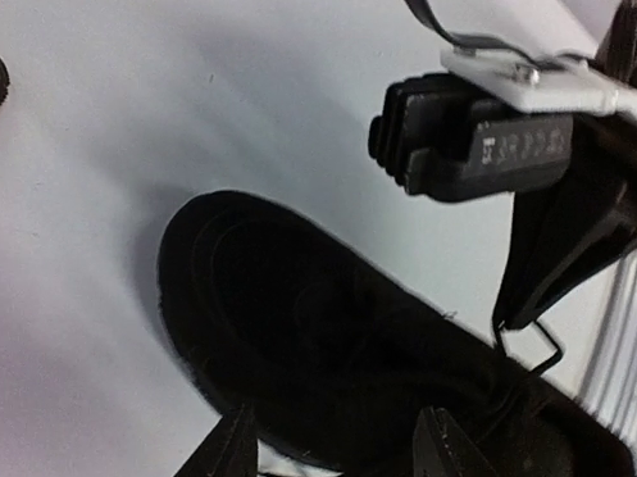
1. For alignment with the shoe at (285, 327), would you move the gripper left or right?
left
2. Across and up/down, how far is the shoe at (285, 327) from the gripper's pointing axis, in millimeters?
left by 23, then down by 28
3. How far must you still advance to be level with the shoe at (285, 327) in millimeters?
67
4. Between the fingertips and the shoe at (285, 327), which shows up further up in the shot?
the shoe at (285, 327)
